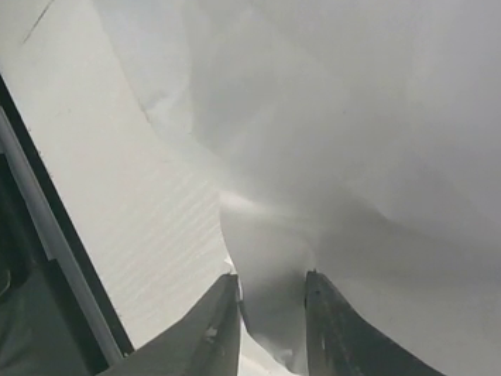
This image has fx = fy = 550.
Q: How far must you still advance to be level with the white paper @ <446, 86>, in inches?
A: Estimated 1.4in.
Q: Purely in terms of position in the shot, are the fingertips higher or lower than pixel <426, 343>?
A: In the shot, the fingertips appear higher than pixel <426, 343>.
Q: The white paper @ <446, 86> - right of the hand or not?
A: yes
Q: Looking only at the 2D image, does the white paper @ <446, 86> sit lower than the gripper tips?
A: No.
